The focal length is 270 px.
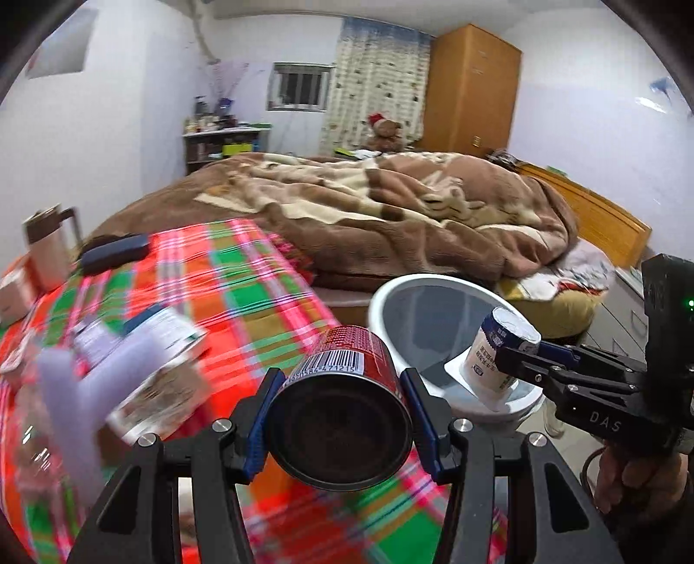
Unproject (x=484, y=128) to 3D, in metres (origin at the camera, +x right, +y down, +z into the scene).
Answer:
(1.103, -1.381, 1.546)

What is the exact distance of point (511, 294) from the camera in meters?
0.659

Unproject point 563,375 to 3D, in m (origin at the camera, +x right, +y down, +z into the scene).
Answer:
(0.129, 0.042, 0.114)

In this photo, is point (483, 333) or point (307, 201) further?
point (307, 201)

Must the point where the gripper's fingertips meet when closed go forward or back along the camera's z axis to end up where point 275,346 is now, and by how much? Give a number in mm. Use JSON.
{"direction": "forward", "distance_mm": 121}

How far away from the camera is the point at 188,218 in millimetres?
514

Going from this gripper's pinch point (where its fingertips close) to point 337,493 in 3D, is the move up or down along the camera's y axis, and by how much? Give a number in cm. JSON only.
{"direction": "down", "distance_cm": 9.4}

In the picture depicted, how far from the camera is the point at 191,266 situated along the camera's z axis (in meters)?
0.345

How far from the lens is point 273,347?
250mm

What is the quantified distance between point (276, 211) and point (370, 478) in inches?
24.80

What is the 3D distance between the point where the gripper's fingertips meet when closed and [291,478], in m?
0.096

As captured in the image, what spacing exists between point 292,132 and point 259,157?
1.108 metres

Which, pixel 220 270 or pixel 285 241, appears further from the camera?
pixel 285 241

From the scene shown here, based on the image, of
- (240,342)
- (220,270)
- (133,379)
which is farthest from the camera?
(220,270)

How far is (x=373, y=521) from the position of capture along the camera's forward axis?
0.135 meters

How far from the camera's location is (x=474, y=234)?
677 millimetres

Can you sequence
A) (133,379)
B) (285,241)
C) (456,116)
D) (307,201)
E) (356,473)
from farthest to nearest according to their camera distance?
(456,116) > (307,201) > (285,241) > (133,379) > (356,473)

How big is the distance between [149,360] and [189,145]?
246.8 cm

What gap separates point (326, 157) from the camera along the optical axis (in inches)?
57.91

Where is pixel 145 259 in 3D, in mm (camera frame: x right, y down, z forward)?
(-327, -74, 345)

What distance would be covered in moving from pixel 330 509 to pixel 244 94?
2.906 meters

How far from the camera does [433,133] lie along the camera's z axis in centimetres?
189.9

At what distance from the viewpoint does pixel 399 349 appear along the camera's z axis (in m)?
0.410

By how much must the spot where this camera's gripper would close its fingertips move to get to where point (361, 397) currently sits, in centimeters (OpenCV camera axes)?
(0.6, -0.6, -5.0)

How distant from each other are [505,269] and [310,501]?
766 mm

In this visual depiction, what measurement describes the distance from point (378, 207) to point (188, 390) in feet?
2.587

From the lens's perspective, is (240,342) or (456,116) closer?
(240,342)
